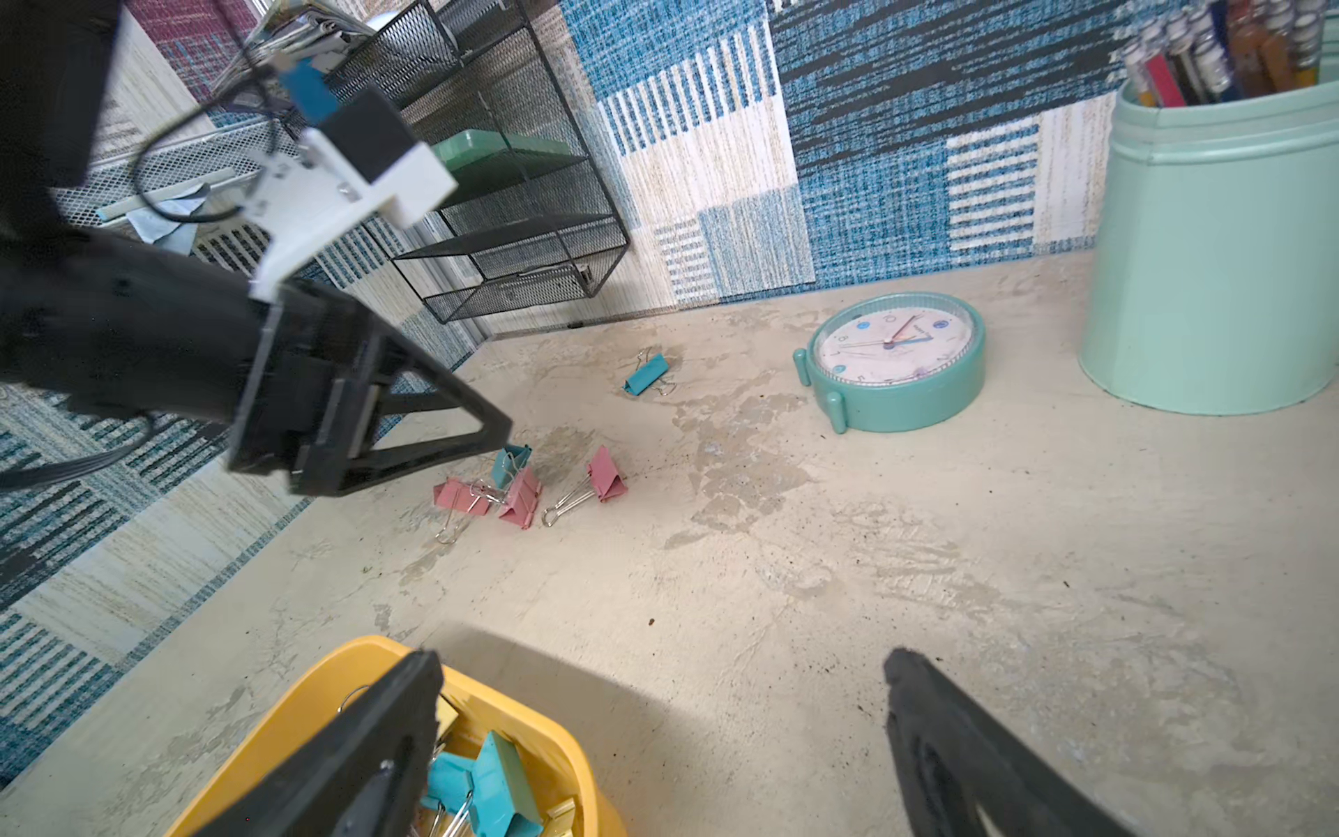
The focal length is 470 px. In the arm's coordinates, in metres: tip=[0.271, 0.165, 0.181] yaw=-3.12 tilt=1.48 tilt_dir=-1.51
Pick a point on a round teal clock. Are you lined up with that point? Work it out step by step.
Round teal clock: pixel (890, 364)
Spot straight below the gripper: below the picture
Offset right in the picture ≈ 0.134 m
Offset up in the picture ≈ 0.266 m
Picture right, in the arm's axes = (cos(yaw), sin(yaw)) = (cos(-3.12), sin(-3.12)) = (-1.000, -0.022)
Picture up, in the arm's axes = (-sin(yaw), cos(yaw)) = (0.022, -1.000)
Move = offset right · picture right + offset up · picture up = 0.134 · (-1.000, -0.022) + 0.266 · (0.022, -1.000) = (-0.128, -0.269) m
Target = tip + move = (0.271, 0.165) + (-0.128, -0.269) = (0.143, -0.104) m
Distance to move = √((-0.128)² + (-0.269)²) = 0.298 m
Lined up (within 0.02 m)? 0.298 ≥ 0.02, so no
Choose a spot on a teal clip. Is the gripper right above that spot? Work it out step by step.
Teal clip: pixel (499, 777)
Spot straight below the gripper: below the picture
Offset right in the picture ≈ -0.135 m
Offset up in the picture ≈ 0.052 m
Picture right, in the arm's axes = (cos(yaw), sin(yaw)) = (cos(-3.12), sin(-3.12)) = (-1.000, -0.022)
Picture up, in the arm's axes = (-sin(yaw), cos(yaw)) = (0.022, -1.000)
Move = offset right · picture right + offset up · picture up = -0.135 · (-1.000, -0.022) + 0.052 · (0.022, -1.000) = (0.136, -0.049) m
Target = tip + move = (0.271, 0.165) + (0.136, -0.049) = (0.407, 0.116) m
Distance to move = √(0.136² + (-0.049)²) = 0.145 m
Lined up (within 0.02 m)? 0.145 ≥ 0.02, so no
